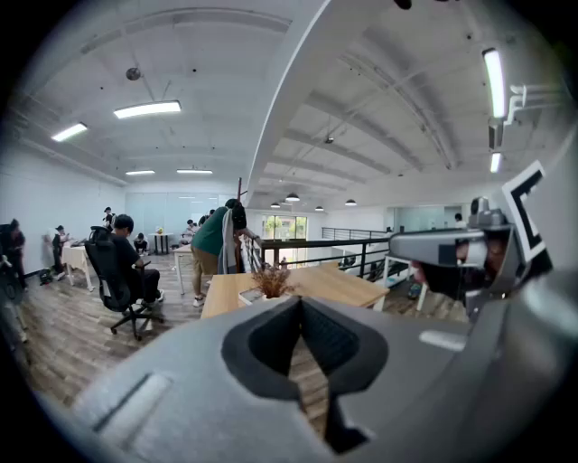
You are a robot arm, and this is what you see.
Query: In the actual world, the potted flower at pixel (270, 281) is how far from the spot at pixel (321, 127)?
Result: roughly 13.7 feet
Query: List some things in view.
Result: People, an office chair, tables, ceiling lights, a railing, a dried plant
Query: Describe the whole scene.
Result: A gripper is in the foreground of a bright room with a white ceiling and a wood-look floor. Several people are sitting or standing around tables, and one in a green top leans over near a dark railing. A wooden table with a dried reddish-brown plant is just beyond the gripper.
Query: I want to know how far the spot at pixel (213, 272) is from the camera.
Result: The depth is 5.4 feet.
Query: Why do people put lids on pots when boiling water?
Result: A lid traps heat, so the water boils faster and uses less energy.
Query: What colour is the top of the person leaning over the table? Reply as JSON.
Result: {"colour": "green"}
Query: Give me the depth of the spot at pixel (343, 199).
Result: Its depth is about 24.3 feet.
Query: How far does the spot at pixel (321, 127) lie from the point of view of this shot?
Result: That's 10.8 feet.
